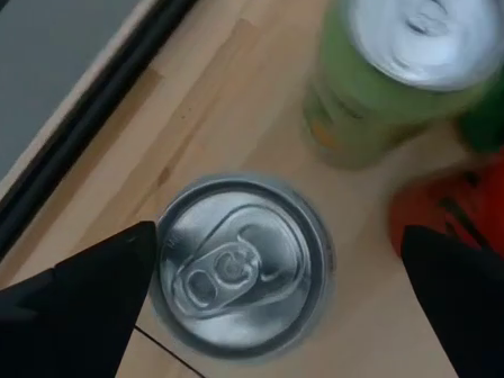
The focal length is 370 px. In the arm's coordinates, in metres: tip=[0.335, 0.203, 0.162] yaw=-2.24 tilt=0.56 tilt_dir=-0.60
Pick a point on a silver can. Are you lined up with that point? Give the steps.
Silver can: at (242, 268)
Where the gripper would land: (283, 242)
Gap right in the picture ≈ -0.012 m
Gap up in the picture ≈ -0.008 m
Picture right, in the arm's axes = (cos(yaw), sin(yaw)) = (cos(-2.24), sin(-2.24)) = (-0.620, -0.784)
Picture up, in the arm's axes = (-sin(yaw), cos(yaw)) = (0.784, -0.620)
Move = gap right × picture right + gap up × picture up = -0.012 × (-0.620, -0.784) + (-0.008) × (0.784, -0.620) = (0.001, 0.014) m
Goal = tip + move = (0.335, 0.203) + (0.001, 0.014) = (0.336, 0.217) m
Length of the move = √(0.001² + 0.014²) = 0.014 m
Lined up (within 0.02 m)? 0.014 < 0.02, so yes
